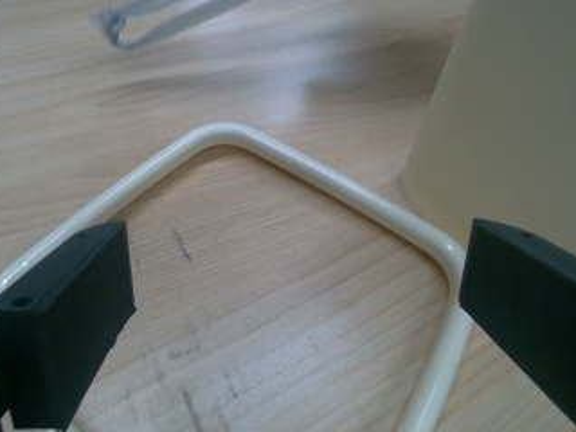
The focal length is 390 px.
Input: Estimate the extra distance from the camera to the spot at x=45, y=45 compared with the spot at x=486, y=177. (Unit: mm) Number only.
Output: 94
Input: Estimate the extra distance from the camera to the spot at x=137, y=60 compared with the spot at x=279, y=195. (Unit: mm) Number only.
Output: 61
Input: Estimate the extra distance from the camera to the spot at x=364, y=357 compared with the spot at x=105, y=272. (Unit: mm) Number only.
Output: 78
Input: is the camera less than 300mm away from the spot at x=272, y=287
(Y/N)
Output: Y
